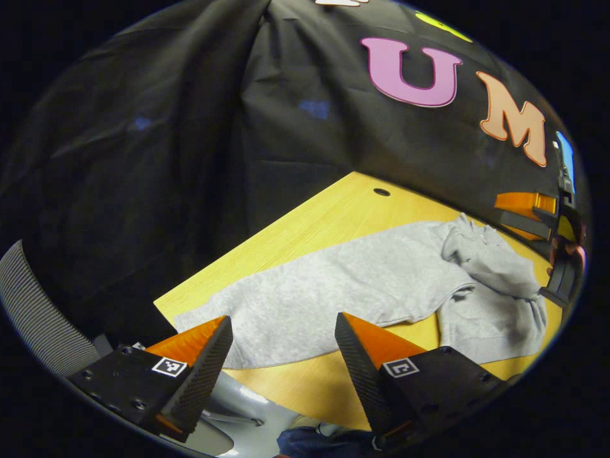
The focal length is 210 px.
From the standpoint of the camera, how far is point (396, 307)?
0.741 ft

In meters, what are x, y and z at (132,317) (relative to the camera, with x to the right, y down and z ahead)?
(-0.502, 0.299, 0.381)

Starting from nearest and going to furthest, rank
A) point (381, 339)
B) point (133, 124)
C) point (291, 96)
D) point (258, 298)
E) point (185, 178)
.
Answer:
point (381, 339), point (258, 298), point (133, 124), point (185, 178), point (291, 96)

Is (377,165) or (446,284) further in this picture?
(377,165)

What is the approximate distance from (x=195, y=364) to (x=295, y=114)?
0.732 metres

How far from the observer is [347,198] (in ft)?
1.676

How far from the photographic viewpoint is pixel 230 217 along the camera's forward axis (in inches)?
28.24

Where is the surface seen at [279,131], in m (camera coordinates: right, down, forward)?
(-0.079, -0.377, 0.620)

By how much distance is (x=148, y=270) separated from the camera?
0.427m

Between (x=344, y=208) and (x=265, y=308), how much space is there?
32.1cm

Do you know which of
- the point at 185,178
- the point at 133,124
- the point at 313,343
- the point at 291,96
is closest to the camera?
the point at 313,343

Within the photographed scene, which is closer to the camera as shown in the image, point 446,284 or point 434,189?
point 446,284

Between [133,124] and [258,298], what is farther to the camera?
[133,124]

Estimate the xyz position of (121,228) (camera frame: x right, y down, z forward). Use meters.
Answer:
(-0.425, -0.004, 0.330)

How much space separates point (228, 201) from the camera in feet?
2.226

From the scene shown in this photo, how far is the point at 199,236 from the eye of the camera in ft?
1.934

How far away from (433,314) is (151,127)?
26.31 inches

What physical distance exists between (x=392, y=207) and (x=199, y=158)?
54.3 centimetres

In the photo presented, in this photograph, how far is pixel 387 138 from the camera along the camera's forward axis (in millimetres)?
573

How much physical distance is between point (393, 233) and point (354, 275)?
15.8cm

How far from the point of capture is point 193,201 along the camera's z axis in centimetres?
52.1

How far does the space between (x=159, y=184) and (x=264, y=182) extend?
1.299 feet

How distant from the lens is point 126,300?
0.364m
